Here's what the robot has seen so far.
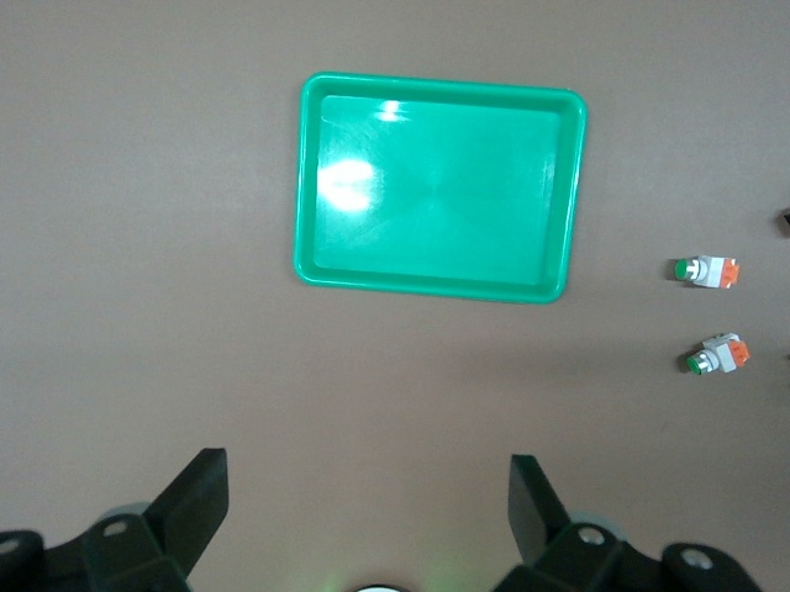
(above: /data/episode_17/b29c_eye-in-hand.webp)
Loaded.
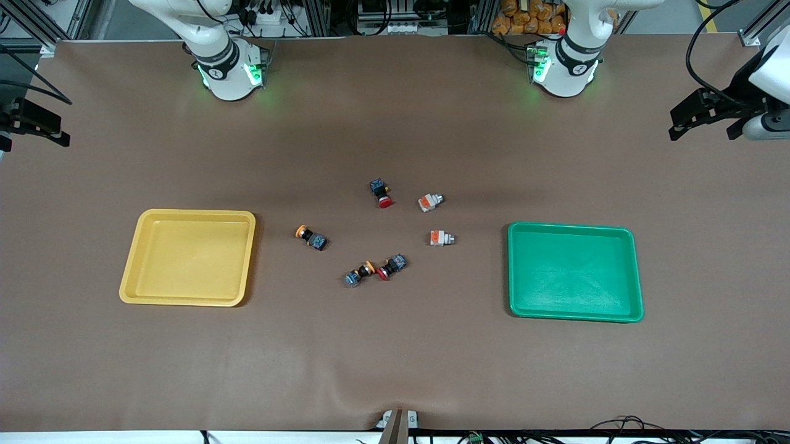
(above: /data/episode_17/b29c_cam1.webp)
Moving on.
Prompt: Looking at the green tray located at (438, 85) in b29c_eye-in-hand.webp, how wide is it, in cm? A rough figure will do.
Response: Looks like 34 cm.

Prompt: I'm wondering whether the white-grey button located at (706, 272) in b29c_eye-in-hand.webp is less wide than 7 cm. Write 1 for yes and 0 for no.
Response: 1

